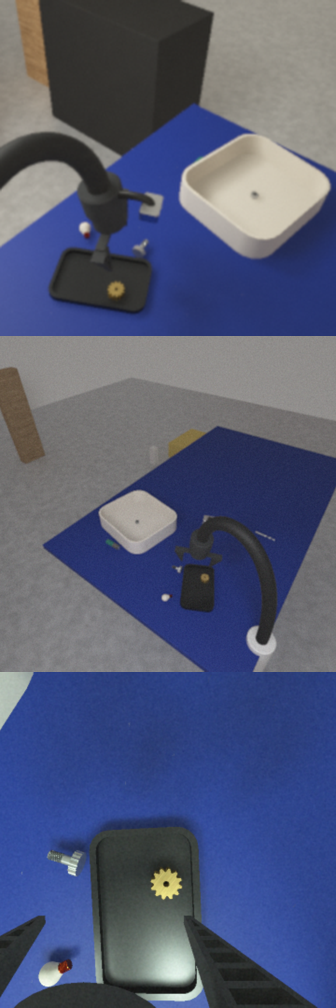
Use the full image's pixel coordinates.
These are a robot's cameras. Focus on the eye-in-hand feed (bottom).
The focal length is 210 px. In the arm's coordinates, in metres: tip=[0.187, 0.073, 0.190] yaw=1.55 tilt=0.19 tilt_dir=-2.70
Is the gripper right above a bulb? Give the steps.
Bulb: pixel (53, 971)
Spot straight below the gripper: (130, 886)
Offset right in the image ≈ -0.086 m
Offset up in the image ≈ -0.097 m
Image right, in the arm's axes = (cos(yaw), sin(yaw)) = (cos(1.55), sin(1.55)) = (0.021, 1.000)
Image up, in the arm's axes = (-sin(yaw), cos(yaw)) = (-1.000, 0.021)
Move = offset right · image right + offset up · image up = -0.086 · (0.021, 1.000) + (-0.097) · (-1.000, 0.021) = (0.095, -0.088) m
Target = tip + move = (0.187, 0.073) + (0.095, -0.088) = (0.282, -0.015) m
Distance to move = √(0.095² + (-0.088)²) = 0.129 m
Lined up (within 0.02 m)? 0.129 ≥ 0.02, so no
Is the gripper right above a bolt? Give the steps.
Bolt: pixel (73, 861)
Spot straight below the gripper: (130, 886)
Offset right in the image ≈ -0.060 m
Offset up in the image ≈ 0.031 m
Image right, in the arm's axes = (cos(yaw), sin(yaw)) = (cos(1.55), sin(1.55)) = (0.021, 1.000)
Image up, in the arm's axes = (-sin(yaw), cos(yaw)) = (-1.000, 0.021)
Move = offset right · image right + offset up · image up = -0.060 · (0.021, 1.000) + 0.031 · (-1.000, 0.021) = (-0.032, -0.059) m
Target = tip + move = (0.187, 0.073) + (-0.032, -0.059) = (0.155, 0.014) m
Distance to move = √((-0.032)² + (-0.059)²) = 0.067 m
Lined up (within 0.02 m)? 0.067 ≥ 0.02, so no
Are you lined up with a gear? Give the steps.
Gear: pixel (166, 888)
Spot straight below the gripper: (130, 886)
Offset right in the image ≈ 0.041 m
Offset up in the image ≈ 0.003 m
Image right, in the arm's axes = (cos(yaw), sin(yaw)) = (cos(1.55), sin(1.55)) = (0.021, 1.000)
Image up, in the arm's axes = (-sin(yaw), cos(yaw)) = (-1.000, 0.021)
Move = offset right · image right + offset up · image up = 0.041 · (0.021, 1.000) + 0.003 · (-1.000, 0.021) = (-0.002, 0.041) m
Target = tip + move = (0.187, 0.073) + (-0.002, 0.041) = (0.185, 0.114) m
Distance to move = √((-0.002)² + 0.041²) = 0.041 m
Lined up (within 0.02 m)? 0.041 ≥ 0.02, so no
